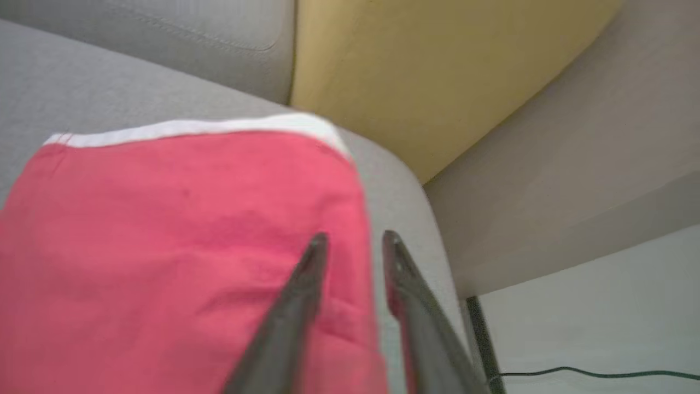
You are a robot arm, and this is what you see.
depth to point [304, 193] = 9.7 inches.
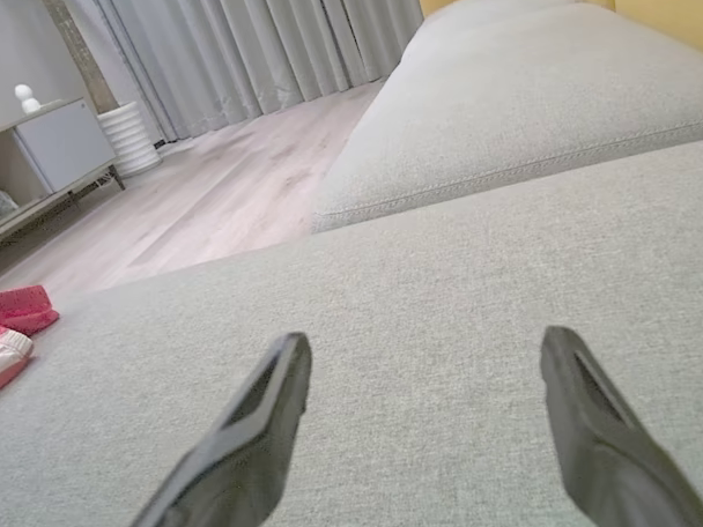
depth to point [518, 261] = 12.7 inches.
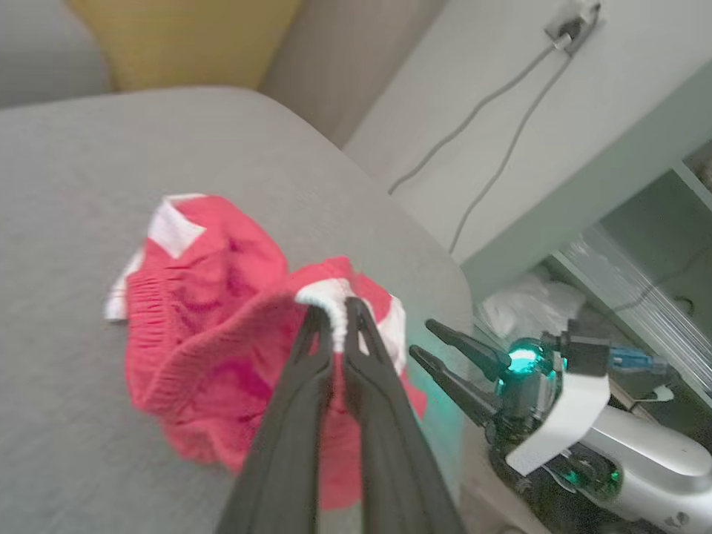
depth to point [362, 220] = 20.3 inches.
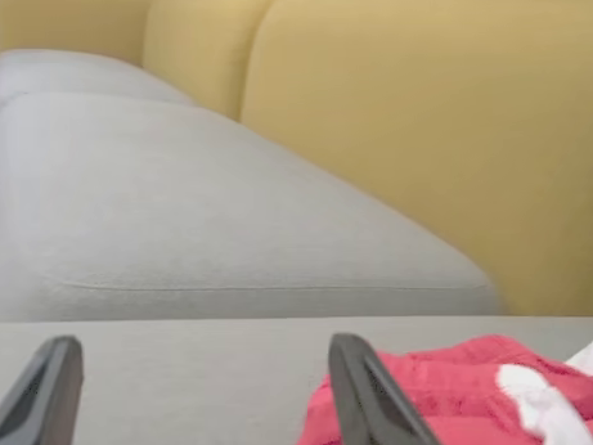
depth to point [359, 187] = 45.3 inches.
